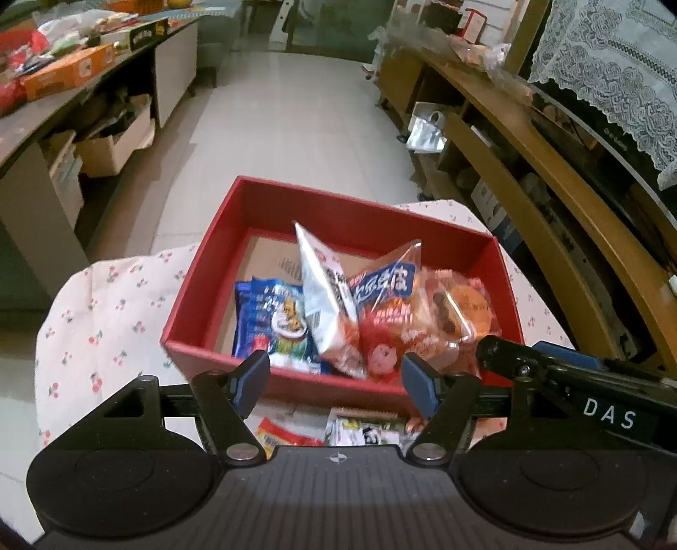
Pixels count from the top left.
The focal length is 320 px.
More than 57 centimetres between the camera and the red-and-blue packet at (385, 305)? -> no
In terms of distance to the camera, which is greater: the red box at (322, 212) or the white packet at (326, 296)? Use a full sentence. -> Between the red box at (322, 212) and the white packet at (326, 296), the greater distance from the camera belongs to the red box.
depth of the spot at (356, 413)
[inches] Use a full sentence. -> From the lens, the spot at (356, 413) is about 9.0 inches away.
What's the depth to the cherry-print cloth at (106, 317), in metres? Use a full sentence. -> Along the camera's viewing axis, the cherry-print cloth at (106, 317) is 0.237 metres out.
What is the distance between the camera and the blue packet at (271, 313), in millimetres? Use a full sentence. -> The estimated depth of the blue packet at (271, 313) from the camera is 249 millimetres.
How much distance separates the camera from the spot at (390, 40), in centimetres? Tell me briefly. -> The depth of the spot at (390, 40) is 109.5 centimetres.
